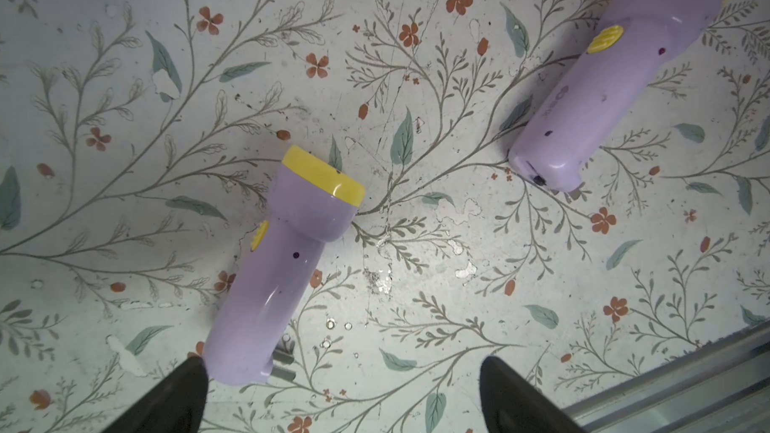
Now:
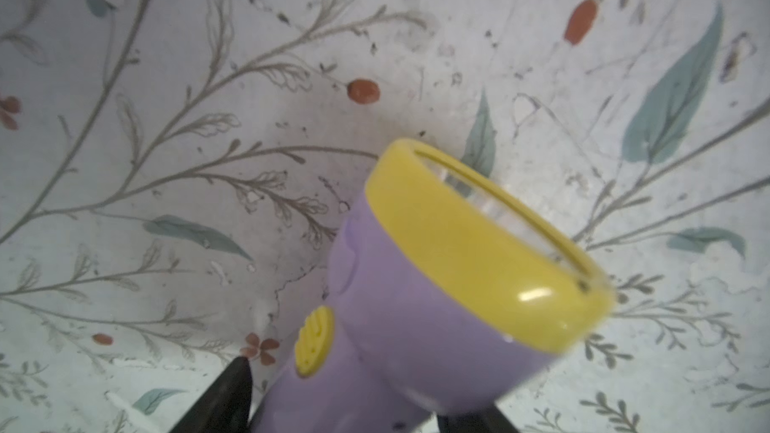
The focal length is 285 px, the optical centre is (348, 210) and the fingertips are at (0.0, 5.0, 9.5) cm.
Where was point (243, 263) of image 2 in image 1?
[221, 223]
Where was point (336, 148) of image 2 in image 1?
[272, 159]
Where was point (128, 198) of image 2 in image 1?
[160, 187]
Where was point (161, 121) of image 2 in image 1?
[187, 147]
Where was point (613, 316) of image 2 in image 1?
[411, 241]
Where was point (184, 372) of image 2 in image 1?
[173, 308]
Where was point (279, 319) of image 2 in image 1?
[240, 258]
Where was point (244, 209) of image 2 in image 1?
[225, 190]
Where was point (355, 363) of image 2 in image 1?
[281, 227]
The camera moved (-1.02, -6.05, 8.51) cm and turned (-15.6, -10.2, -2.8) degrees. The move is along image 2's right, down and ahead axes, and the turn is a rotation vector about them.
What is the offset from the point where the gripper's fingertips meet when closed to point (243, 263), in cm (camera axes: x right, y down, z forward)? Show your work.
In image 1: (221, 223)
Lens distortion: small
Without the rotation = (221, 223) rotated by (15.6, 10.2, 2.8) degrees = (277, 141)
Shift in y = 141 - 263 = -122 px
Pixels from centre = 141 - 210 = -69 px
Depth = (focal length · move down - pixels from centre · move ahead) / shift = (285 · (-6.05) - (-69) · 8.51) / (-122) = (-1724.25 - (-587.19)) / (-122) = -1137.06 / (-122) = 9.3 cm
Right of the camera = (x - centre x) · depth / focal length = (243 - 348) · 9.3 / 285 = -3.4 cm
Down from the camera = (y - centre y) · depth / focal length = (263 - 210) · 9.3 / 285 = 1.7 cm
From the fingertips = (right, down, depth) - fingertips = (-3.4, 1.7, 9.3) - (0.0, 5.0, 9.5) = (-3.4, -3.3, -0.2) cm
Between the fingers? no
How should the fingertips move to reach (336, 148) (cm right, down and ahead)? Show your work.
In image 1: (272, 159)
Lens distortion: small
Without the rotation = (272, 159) rotated by (15.6, 10.2, 2.8) degrees = (325, 73)
Shift in y = 73 - 148 = -75 px
Pixels from centre = 73 - 210 = -137 px
Depth = (focal length · move down - pixels from centre · move ahead) / shift = (285 · (-6.05) - (-137) · 8.51) / (-75) = (-1724.25 - (-1165.87)) / (-75) = -558.38 / (-75) = 7.4 cm
Right of the camera = (x - centre x) · depth / focal length = (336 - 348) · 7.4 / 285 = -0.3 cm
Down from the camera = (y - centre y) · depth / focal length = (148 - 210) · 7.4 / 285 = -1.6 cm
From the fingertips = (right, down, depth) - fingertips = (-0.3, -1.6, 7.4) - (0.0, 5.0, 9.5) = (-0.3, -6.6, -2.1) cm
Between the fingers? no
